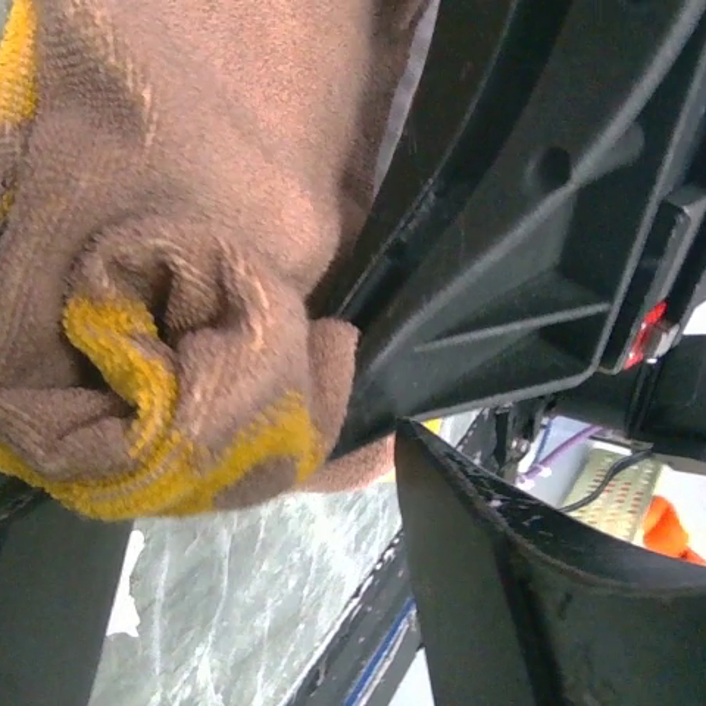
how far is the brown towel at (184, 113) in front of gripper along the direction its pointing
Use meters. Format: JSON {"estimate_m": 0.021}
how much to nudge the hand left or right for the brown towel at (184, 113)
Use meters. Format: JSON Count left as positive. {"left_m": 0.012}
